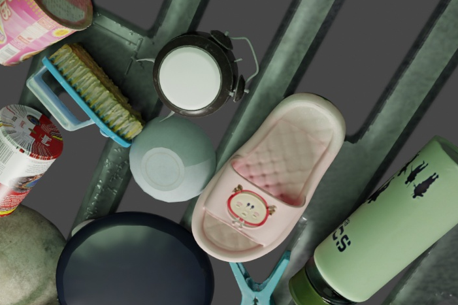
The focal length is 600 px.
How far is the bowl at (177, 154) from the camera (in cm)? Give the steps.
Opposite edges: (128, 156), (216, 156)
Actual size across the view ≈ 10.1 cm
Apparent size = 216 - 128 = 88 px
Distance = focal length * actual size / apparent size = 600 * 10.1 / 88 = 68.9 cm
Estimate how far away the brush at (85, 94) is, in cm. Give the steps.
Opposite edges: (46, 57), (126, 147)
Actual size across the view ≈ 13.9 cm
Apparent size = sqrt((126 - 46)^2 + (147 - 57)^2) = 120 px
Distance = focal length * actual size / apparent size = 600 * 13.9 / 120 = 69.5 cm
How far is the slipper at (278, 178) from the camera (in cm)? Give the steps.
Opposite edges: (330, 102), (210, 256)
Actual size across the view ≈ 21.3 cm
Apparent size = sqrt((330 - 210)^2 + (256 - 102)^2) = 195 px
Distance = focal length * actual size / apparent size = 600 * 21.3 / 195 = 65.5 cm
